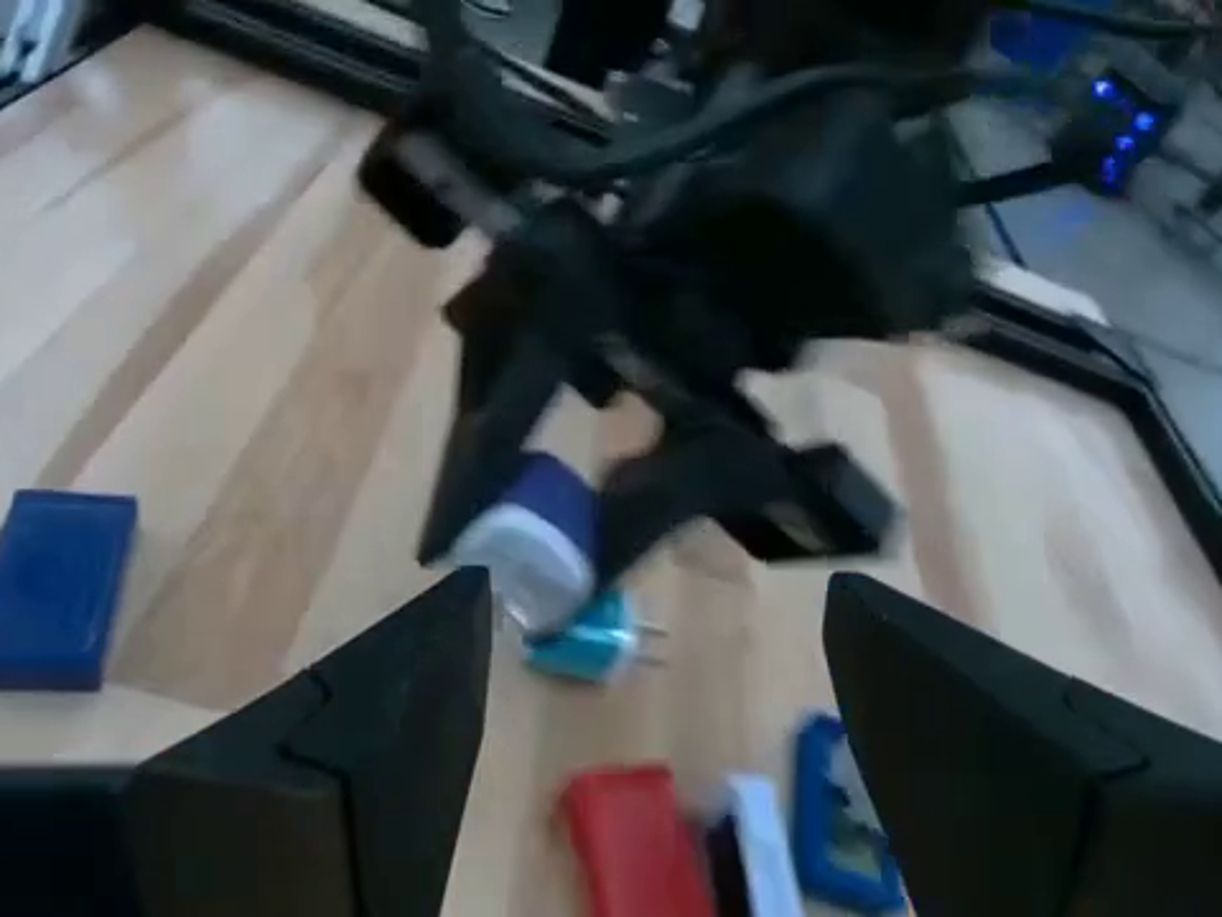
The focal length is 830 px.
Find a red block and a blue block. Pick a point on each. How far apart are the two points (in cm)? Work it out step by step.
Red block: pixel (630, 831), depth ≈ 25.1 cm
Blue block: pixel (36, 632), depth ≈ 23.0 cm
Gap across the image ≈ 18.0 cm
Depth gap = 25.1 - 23.0 = 2.1 cm
Total distance = √(gap across the image² + depth gap²) = √(18.0² + 2.1²) = 18.1 cm
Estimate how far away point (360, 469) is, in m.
0.331
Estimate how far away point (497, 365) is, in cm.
22.2
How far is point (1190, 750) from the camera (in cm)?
6.2
